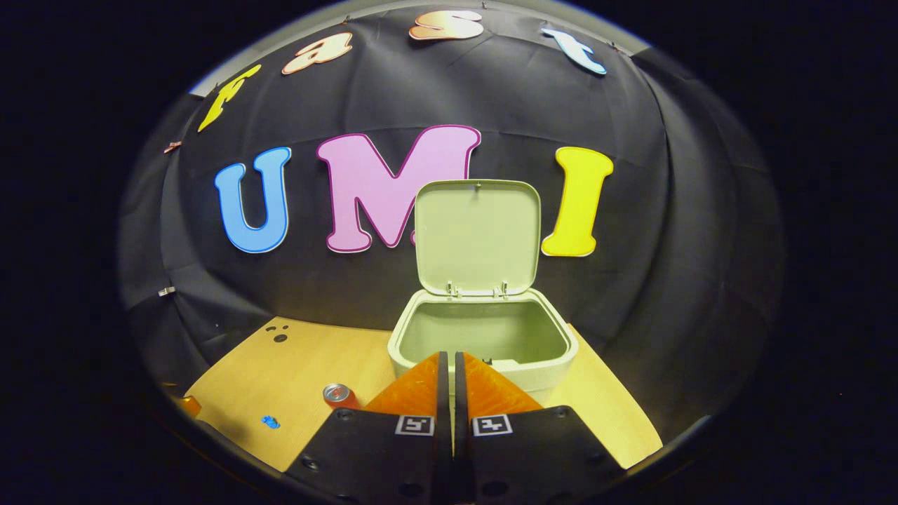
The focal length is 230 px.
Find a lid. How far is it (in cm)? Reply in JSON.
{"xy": [475, 212], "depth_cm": 30.1}
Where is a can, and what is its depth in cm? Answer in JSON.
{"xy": [341, 398], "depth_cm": 27.1}
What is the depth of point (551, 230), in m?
0.465
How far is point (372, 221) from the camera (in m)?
0.454
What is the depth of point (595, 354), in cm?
44.0
